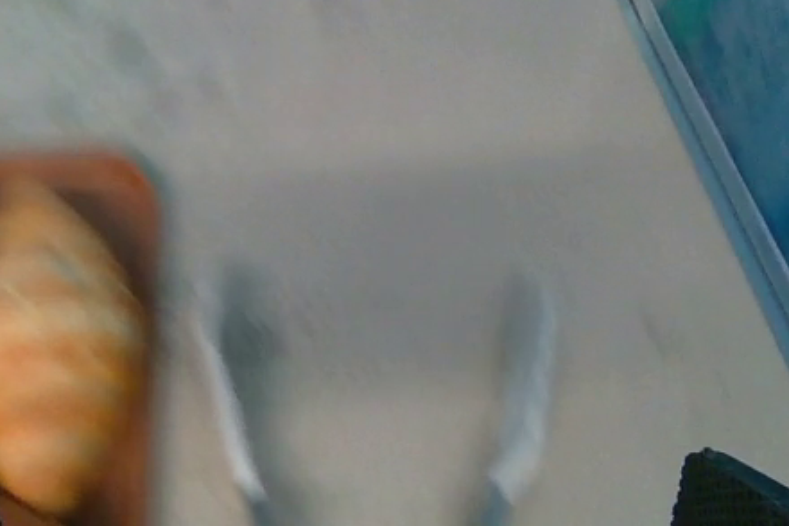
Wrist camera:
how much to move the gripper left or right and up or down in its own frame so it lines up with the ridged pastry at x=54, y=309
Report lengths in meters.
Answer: Left by 0.105 m, down by 0.069 m
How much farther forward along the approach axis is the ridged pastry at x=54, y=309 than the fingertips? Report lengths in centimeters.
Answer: 15.4 cm
